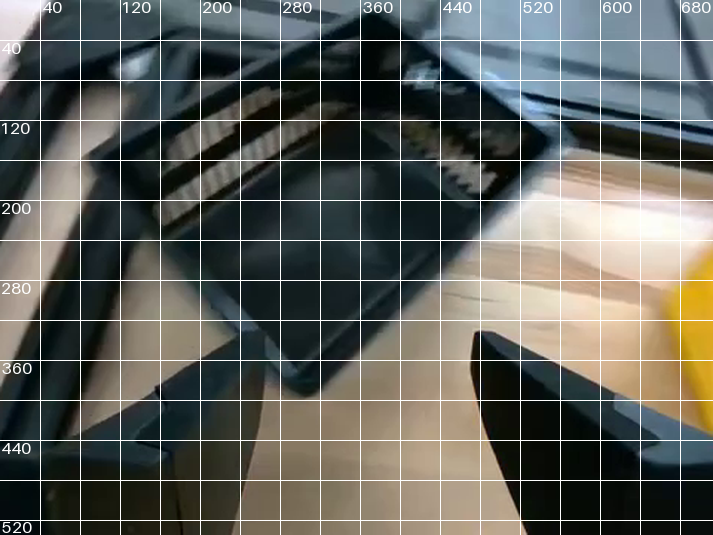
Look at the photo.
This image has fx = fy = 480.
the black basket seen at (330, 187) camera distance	24.4 cm
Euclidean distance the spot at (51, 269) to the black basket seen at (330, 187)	13.2 cm
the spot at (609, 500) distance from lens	6.4 cm
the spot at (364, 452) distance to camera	18.7 cm
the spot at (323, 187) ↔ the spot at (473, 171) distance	7.5 cm
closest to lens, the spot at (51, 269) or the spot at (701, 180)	the spot at (51, 269)
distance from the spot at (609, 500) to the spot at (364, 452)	13.3 cm
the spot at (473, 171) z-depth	24.2 cm
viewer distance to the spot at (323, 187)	24.3 cm
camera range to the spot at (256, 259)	21.7 cm
